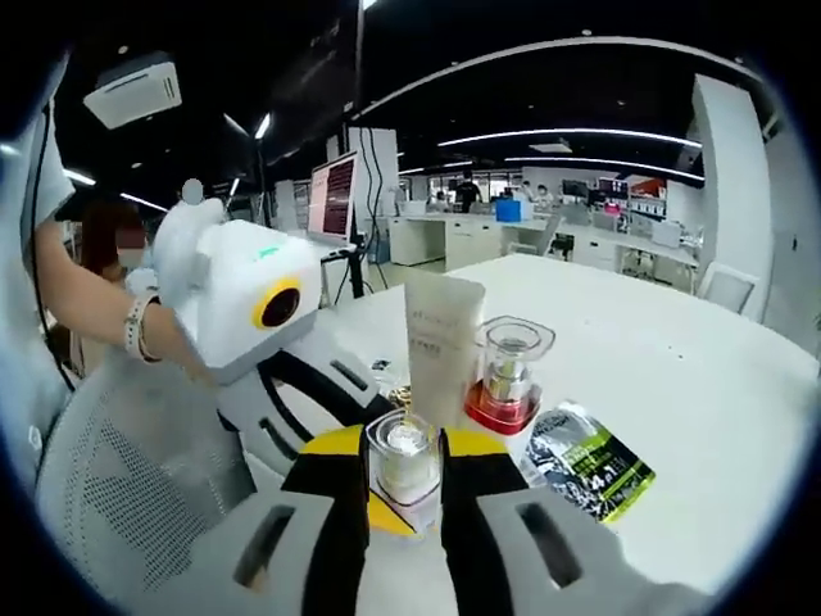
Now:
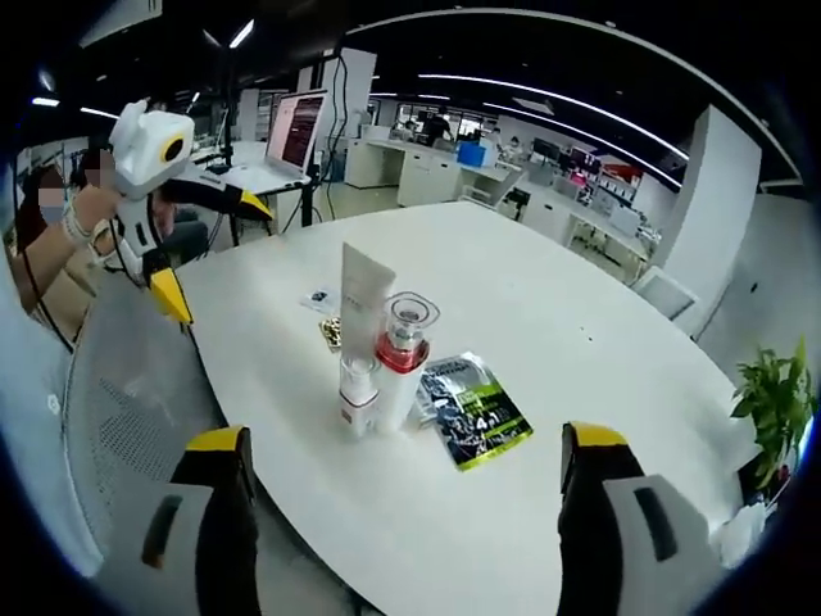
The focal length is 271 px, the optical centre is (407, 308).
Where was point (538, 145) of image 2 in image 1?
[567, 187]
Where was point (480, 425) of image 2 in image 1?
[596, 484]
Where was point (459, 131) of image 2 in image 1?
[490, 193]
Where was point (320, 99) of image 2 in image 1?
[350, 162]
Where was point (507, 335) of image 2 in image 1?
[600, 375]
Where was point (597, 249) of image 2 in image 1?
[647, 276]
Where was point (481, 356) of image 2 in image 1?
[579, 403]
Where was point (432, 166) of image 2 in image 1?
[474, 230]
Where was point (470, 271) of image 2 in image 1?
[542, 317]
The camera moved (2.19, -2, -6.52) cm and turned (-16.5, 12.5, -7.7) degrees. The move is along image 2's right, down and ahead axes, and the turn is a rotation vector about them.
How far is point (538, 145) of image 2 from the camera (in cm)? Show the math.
Same point in image 1: (567, 187)
Lens distortion: too large to triangulate
Depth ≈ 387.5 cm
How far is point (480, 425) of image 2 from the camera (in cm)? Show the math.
Same point in image 1: (596, 484)
Lens distortion: too large to triangulate
Depth ≈ 30.4 cm
